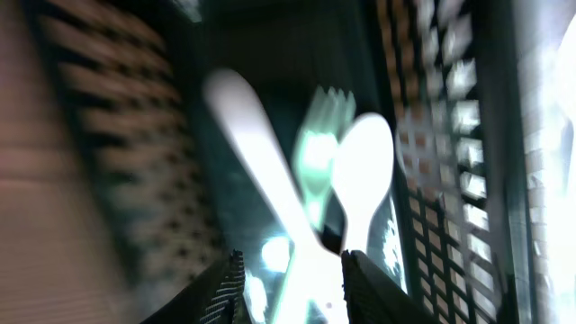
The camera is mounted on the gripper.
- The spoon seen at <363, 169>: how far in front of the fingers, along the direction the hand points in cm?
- about 7.3 cm
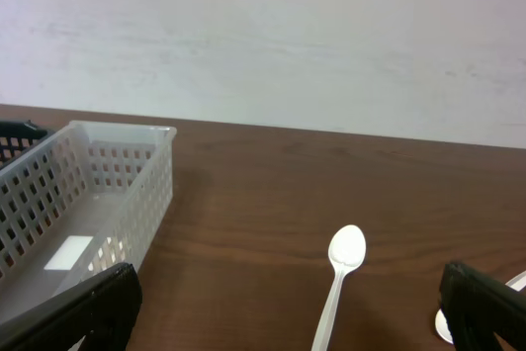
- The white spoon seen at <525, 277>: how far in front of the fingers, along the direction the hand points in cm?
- about 18.8 cm
